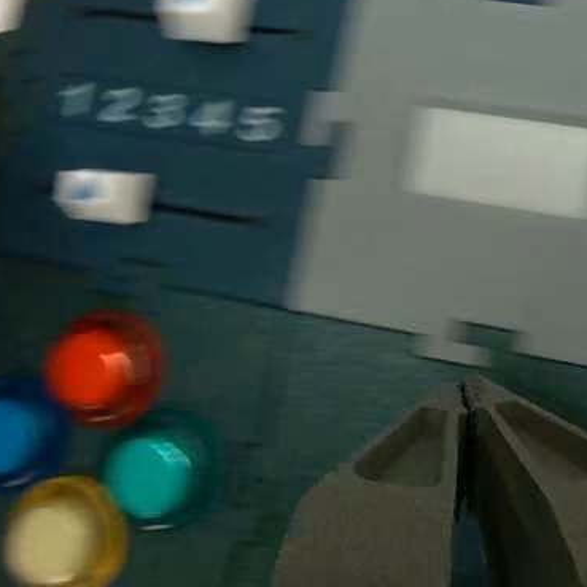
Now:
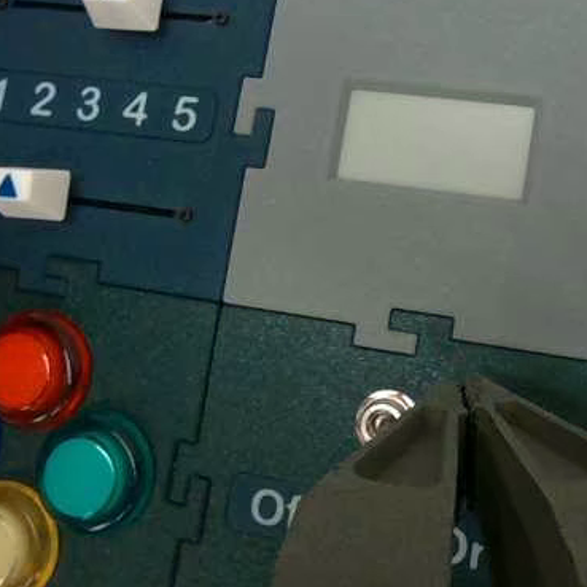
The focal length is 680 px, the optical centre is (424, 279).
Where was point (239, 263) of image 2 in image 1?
[307, 271]
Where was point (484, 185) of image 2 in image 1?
[552, 203]
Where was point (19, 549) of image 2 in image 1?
[83, 545]
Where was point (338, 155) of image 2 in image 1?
[408, 169]
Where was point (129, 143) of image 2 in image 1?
[200, 151]
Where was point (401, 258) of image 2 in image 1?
[469, 272]
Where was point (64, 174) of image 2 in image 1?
[139, 179]
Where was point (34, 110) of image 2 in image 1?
[109, 116]
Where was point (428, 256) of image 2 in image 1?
[496, 272]
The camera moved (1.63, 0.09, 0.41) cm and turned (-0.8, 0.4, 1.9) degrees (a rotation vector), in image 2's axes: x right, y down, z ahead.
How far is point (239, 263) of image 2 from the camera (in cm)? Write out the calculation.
Match in image 1: (307, 271)
Lens distortion: small
Without the rotation = (307, 271) rotated by (0.8, -0.4, -1.9) degrees = (302, 265)
Parallax in x = 302 − 239 = 63 px
Pixels from centre = 302 − 424 = -122 px
Depth = (focal length × move right − pixels from centre × move ahead) / parallax = (680 × 1.63 − (-122) × 0.41) / 63 = (1108.4 − (-50.02)) / 63 = 1158.42 / 63 = 18.4 cm
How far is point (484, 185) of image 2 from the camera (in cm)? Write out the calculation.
Match in image 1: (552, 203)
Lens distortion: small
Without the rotation = (552, 203) rotated by (0.8, -0.4, -1.9) degrees = (545, 189)
Parallax in x = 545 − 484 = 61 px
Pixels from centre = 545 − 424 = 121 px
Depth = (focal length × move right − pixels from centre × move ahead) / parallax = (680 × 1.63 − 121 × 0.41) / 61 = (1108.4 − 49.61) / 61 = 1058.79 / 61 = 17.4 cm
